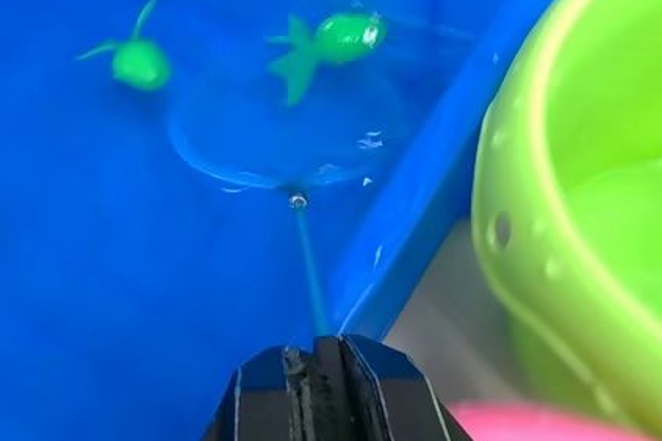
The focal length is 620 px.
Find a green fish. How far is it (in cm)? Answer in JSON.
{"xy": [329, 44], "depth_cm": 21.1}
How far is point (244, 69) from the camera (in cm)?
22.1
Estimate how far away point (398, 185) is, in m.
0.126
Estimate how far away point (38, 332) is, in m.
0.203
